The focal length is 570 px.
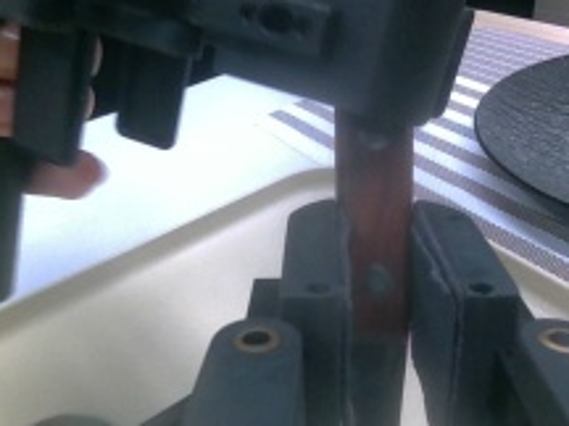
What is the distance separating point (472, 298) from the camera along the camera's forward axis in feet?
0.229

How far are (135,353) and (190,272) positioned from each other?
5.1 centimetres

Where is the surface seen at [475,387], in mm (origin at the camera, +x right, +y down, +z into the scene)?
(25, 23, 74)

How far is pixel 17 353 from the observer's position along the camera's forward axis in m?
0.250

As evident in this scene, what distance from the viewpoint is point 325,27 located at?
0.090 meters

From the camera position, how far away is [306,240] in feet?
0.272

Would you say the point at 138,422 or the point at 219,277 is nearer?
the point at 138,422

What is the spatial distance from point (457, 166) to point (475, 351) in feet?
0.855

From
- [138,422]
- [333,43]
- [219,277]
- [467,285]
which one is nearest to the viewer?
[467,285]

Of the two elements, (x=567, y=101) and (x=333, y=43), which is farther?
(x=567, y=101)

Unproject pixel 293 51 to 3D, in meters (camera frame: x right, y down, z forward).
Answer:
(0.002, -0.027, 0.095)

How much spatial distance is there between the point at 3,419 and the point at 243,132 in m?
0.235

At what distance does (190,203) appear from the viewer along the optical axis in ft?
1.099

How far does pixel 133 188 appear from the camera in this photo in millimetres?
362

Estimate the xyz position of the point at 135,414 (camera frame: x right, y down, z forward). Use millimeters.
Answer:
(-54, 74, 214)

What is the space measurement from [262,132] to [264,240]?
0.126 m

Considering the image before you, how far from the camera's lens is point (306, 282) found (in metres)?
0.073

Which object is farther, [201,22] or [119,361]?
[119,361]

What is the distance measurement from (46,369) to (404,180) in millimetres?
206

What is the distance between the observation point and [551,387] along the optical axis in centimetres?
5.7

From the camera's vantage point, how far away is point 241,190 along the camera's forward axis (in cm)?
33.9

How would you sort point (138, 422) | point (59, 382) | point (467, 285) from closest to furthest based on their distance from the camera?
point (467, 285) → point (138, 422) → point (59, 382)
